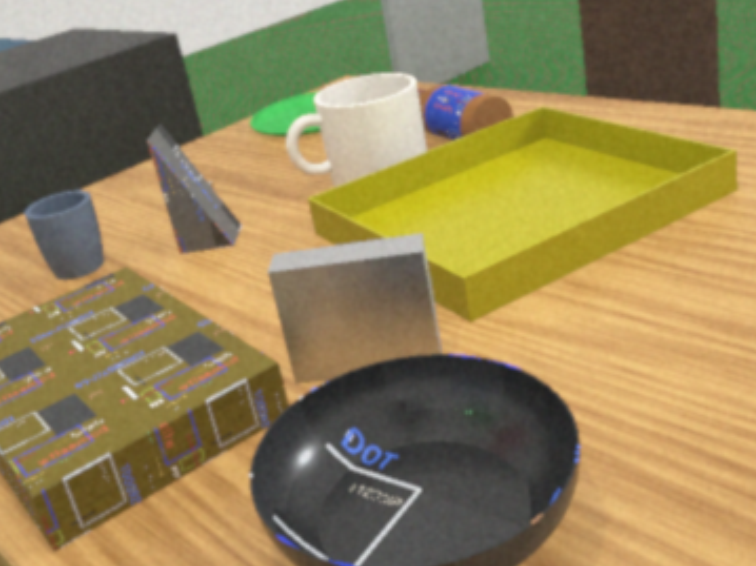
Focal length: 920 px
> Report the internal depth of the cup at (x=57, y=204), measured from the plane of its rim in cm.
approximately 5.4 cm
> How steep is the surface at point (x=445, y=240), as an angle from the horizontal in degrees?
approximately 0°
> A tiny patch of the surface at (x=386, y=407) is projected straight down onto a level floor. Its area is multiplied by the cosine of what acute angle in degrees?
approximately 53°
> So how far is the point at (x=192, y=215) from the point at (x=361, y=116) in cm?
approximately 15.8 cm
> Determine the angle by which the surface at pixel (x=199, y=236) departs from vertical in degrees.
approximately 0°
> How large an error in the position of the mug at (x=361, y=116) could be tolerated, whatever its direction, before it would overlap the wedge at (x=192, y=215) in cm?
approximately 6.9 cm
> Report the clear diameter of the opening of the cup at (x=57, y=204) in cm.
approximately 4.3 cm
